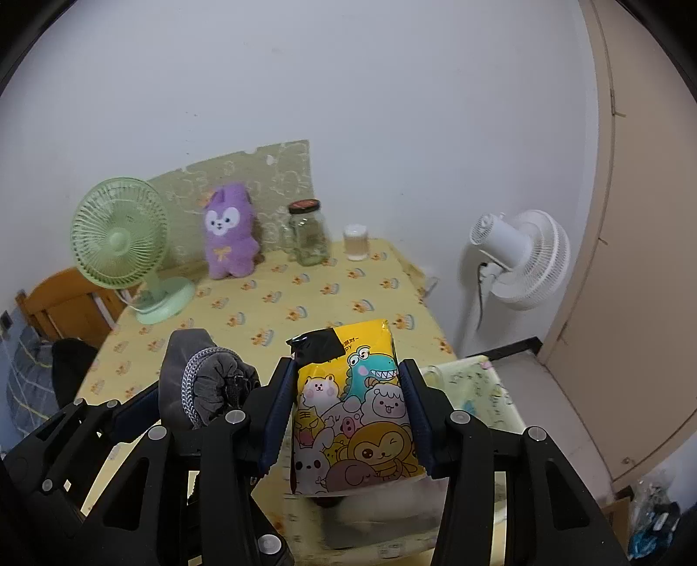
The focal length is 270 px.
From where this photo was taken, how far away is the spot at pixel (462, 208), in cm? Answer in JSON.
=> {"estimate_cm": 70.3}
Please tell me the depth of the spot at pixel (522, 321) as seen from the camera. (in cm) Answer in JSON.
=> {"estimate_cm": 105.0}
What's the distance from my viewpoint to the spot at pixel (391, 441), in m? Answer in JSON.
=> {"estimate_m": 0.083}
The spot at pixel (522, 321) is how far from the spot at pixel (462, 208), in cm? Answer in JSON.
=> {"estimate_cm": 69.4}
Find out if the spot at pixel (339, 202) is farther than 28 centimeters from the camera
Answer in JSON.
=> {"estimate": true}
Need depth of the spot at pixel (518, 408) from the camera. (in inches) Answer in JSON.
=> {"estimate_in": 37.9}
